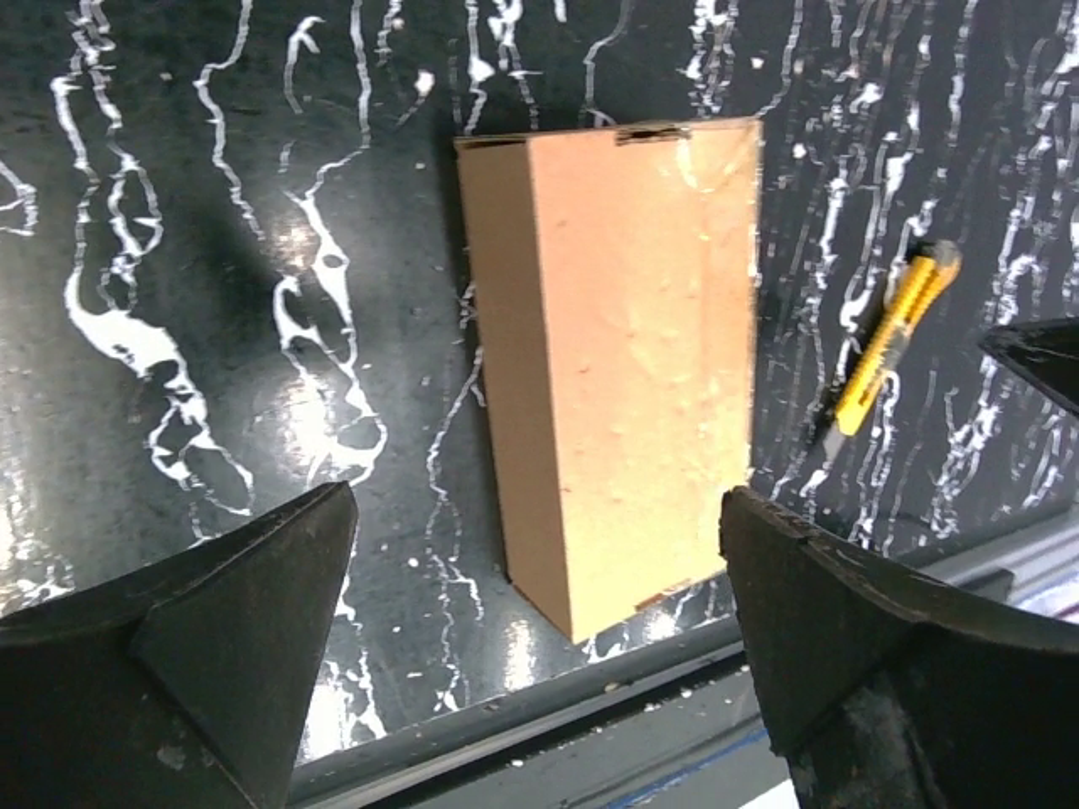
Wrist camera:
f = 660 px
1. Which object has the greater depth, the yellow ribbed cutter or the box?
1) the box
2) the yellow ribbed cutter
2)
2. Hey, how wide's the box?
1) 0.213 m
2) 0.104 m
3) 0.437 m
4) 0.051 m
2)
